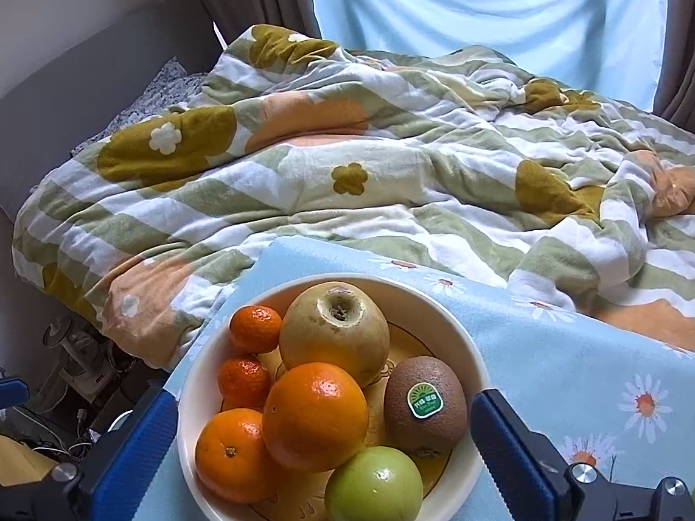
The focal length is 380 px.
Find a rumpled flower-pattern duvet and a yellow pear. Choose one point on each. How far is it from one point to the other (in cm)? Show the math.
Rumpled flower-pattern duvet: at (381, 168), depth ≈ 63.1 cm
Yellow pear: at (335, 329), depth ≈ 21.2 cm
Offset across the image ≈ 25.9 cm
Depth offset = 63.1 − 21.2 = 41.9 cm
Straight-line distance = √(offset across the image² + depth offset²) = √(25.9² + 41.9²) = 49.3 cm
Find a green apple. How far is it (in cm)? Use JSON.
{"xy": [375, 493], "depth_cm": 16.0}
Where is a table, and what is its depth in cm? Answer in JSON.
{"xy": [624, 363], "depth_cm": 21.3}
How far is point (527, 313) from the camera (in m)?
0.26
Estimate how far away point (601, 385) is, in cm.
21.0
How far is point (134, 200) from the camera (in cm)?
72.4
